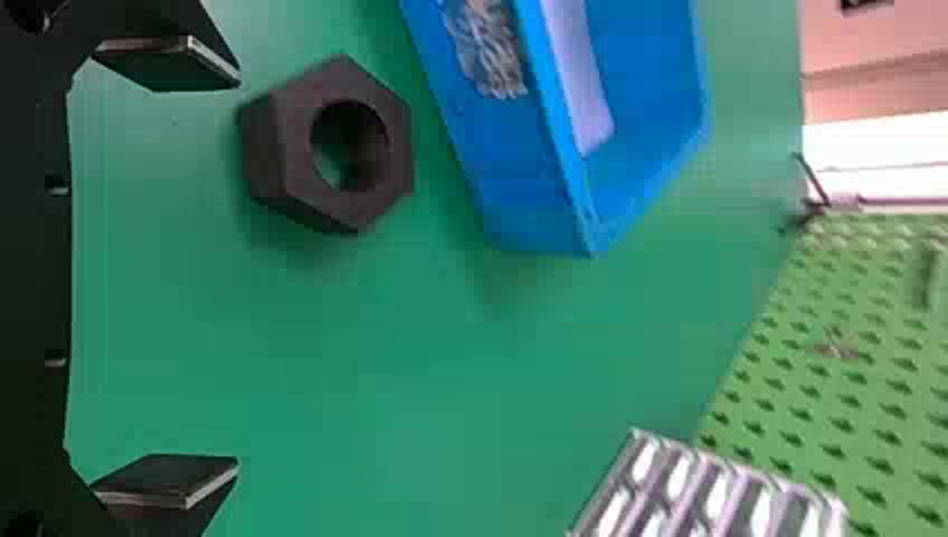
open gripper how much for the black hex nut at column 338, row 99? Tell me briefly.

Just about 3.9 inches.

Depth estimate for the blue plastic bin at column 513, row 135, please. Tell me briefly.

13.5 inches.

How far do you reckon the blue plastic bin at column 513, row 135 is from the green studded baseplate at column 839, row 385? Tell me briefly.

Close to 28.2 inches.

